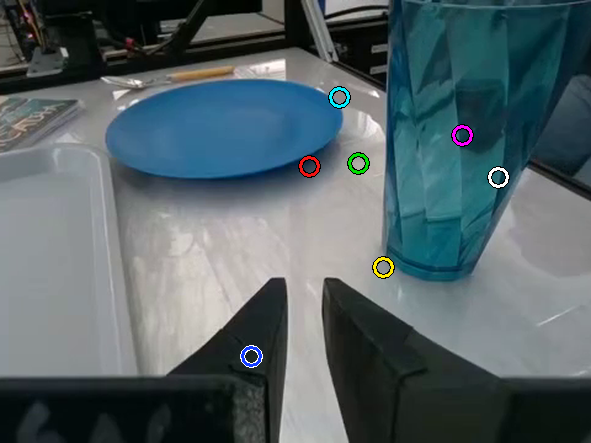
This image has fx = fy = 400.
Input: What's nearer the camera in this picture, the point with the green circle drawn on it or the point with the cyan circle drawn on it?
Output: The point with the green circle drawn on it.
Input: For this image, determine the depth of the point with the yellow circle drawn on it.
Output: 28 centimeters.
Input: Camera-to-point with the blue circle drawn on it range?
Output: 6 centimeters.
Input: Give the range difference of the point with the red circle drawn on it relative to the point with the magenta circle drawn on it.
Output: 19 centimeters.
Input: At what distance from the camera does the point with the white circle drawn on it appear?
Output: 21 centimeters.
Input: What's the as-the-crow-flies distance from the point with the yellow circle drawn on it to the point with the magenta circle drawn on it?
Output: 11 centimeters.
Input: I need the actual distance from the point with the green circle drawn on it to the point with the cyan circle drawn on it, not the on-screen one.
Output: 17 centimeters.
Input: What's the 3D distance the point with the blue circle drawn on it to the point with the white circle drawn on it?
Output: 19 centimeters.
